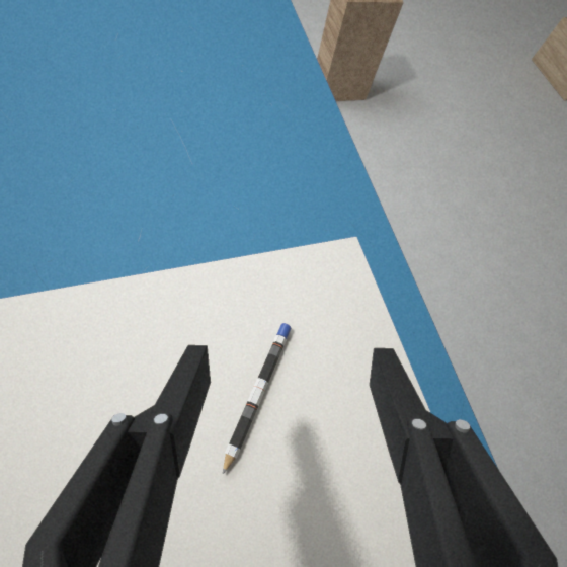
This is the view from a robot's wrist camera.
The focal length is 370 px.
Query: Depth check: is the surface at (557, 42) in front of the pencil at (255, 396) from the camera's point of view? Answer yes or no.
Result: no
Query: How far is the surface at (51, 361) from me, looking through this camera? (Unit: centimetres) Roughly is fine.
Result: 29 centimetres
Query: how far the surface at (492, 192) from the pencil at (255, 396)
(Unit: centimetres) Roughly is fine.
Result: 150 centimetres
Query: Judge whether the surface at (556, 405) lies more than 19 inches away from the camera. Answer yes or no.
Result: yes
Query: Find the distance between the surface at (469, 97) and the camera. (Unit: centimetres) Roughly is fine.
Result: 169 centimetres
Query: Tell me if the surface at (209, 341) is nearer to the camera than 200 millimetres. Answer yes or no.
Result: no
